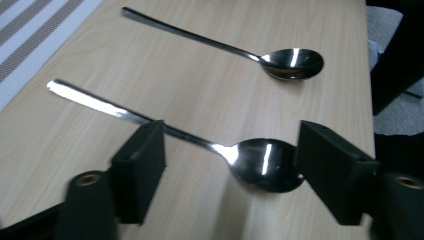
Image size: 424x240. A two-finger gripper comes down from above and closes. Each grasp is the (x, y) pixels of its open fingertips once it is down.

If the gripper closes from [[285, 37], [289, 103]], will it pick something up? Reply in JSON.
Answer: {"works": true}

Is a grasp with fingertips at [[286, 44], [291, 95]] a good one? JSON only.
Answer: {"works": true}

